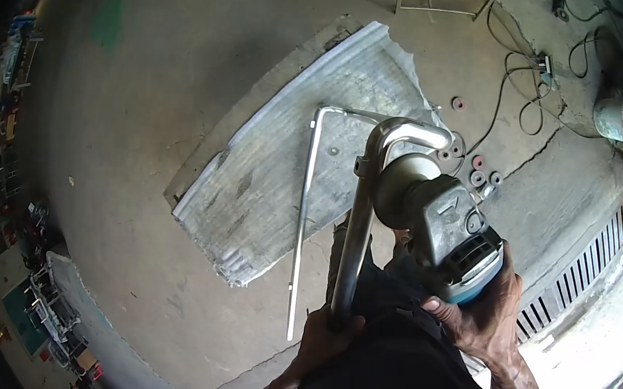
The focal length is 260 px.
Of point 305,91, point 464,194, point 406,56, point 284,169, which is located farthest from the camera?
point 284,169

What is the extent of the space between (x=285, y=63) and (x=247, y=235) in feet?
1.73

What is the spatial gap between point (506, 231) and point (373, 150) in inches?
54.77

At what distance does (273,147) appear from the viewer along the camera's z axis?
71.6cm

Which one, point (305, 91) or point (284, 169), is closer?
point (305, 91)

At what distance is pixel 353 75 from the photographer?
24.28 inches

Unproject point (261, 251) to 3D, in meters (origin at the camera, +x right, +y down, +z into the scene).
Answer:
(-0.164, 0.179, 0.809)

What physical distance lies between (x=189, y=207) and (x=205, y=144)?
22.8 centimetres

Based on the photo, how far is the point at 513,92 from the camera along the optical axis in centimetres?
100.0

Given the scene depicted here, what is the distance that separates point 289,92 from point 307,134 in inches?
5.18

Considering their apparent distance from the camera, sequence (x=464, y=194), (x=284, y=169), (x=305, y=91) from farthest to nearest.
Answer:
(x=284, y=169) → (x=305, y=91) → (x=464, y=194)

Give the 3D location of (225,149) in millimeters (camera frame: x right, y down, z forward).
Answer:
(-265, -140, 754)

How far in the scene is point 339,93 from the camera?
63.6cm

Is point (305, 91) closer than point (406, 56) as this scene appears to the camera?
No

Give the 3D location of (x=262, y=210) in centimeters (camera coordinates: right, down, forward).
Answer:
(-14.9, 4.6, 77.2)

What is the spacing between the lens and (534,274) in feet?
3.53

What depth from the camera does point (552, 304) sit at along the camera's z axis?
1.18 meters

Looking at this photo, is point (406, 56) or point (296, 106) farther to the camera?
point (296, 106)

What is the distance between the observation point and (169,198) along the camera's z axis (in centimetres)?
84.0

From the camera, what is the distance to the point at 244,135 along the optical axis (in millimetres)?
730

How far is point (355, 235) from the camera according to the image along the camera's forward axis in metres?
0.27

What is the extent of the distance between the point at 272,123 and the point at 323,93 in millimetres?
164

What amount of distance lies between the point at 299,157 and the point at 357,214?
46.6 cm
